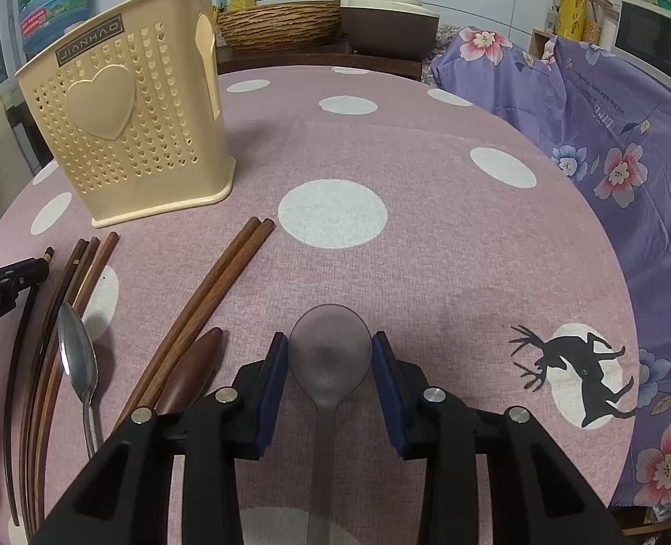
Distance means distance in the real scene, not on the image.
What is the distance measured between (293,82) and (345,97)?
0.111 metres

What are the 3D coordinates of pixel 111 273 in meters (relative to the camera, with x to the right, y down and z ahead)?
(-0.150, 0.002, 0.153)

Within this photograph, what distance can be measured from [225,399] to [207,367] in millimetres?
46

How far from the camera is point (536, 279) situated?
0.501 ft

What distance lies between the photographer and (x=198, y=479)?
4.6 cm

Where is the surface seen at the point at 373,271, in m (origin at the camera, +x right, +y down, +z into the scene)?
(0.020, -0.001, 0.156)

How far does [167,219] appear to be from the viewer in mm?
183

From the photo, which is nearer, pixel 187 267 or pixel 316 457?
pixel 316 457

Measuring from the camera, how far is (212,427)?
63 millimetres

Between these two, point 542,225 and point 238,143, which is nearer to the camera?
point 542,225

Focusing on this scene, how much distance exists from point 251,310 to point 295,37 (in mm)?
747

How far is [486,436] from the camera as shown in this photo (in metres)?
0.064

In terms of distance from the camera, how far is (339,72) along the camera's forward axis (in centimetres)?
41.3

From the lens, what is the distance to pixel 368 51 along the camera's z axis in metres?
0.527

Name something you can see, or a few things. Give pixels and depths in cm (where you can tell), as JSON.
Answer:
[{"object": "brown spoon", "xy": [190, 373], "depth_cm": 10.9}, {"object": "table", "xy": [424, 269], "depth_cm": 15.7}, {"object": "purple floral cloth", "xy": [623, 151]}, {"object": "translucent spoon", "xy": [329, 361], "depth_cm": 11.4}, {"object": "cream holder", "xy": [133, 132], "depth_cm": 13.4}, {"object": "metal spoon", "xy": [76, 354]}]

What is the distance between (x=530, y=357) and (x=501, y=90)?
63.6cm

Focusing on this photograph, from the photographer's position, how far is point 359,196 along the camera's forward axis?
0.196m

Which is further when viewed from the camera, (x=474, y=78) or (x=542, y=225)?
(x=474, y=78)
